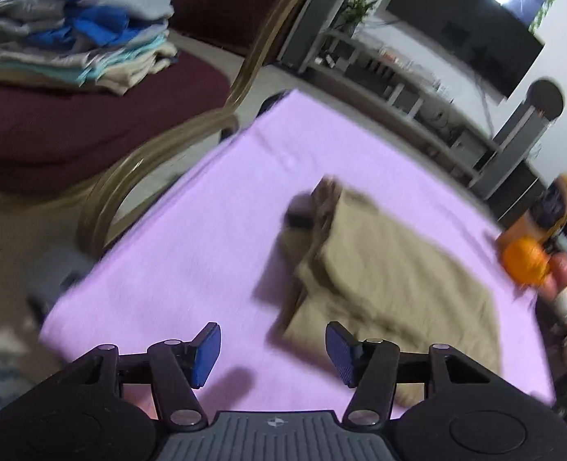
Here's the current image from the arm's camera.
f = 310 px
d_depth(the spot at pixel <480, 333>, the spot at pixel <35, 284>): 4 inches.
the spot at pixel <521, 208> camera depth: 74 inches.
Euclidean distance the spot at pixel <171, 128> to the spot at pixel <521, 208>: 101 inches.
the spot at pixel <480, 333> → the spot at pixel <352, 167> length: 12 inches.
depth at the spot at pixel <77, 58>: 7 inches.
